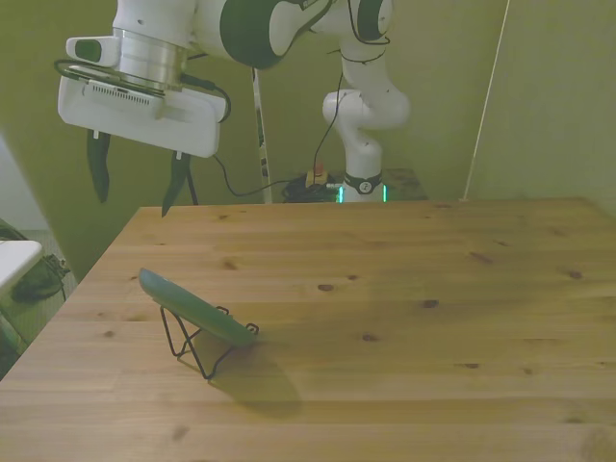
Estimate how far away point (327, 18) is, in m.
0.77
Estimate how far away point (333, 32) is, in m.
0.80
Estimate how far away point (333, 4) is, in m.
0.73
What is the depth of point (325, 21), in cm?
78.0
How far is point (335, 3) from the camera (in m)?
0.73
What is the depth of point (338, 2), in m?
0.74
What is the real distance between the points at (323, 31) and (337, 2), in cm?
7.7
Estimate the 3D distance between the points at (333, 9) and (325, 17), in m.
0.03
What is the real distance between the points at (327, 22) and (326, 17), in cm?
0.9
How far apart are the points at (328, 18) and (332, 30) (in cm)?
2.6
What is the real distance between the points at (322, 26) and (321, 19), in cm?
1.5
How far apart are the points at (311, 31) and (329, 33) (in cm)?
5.3
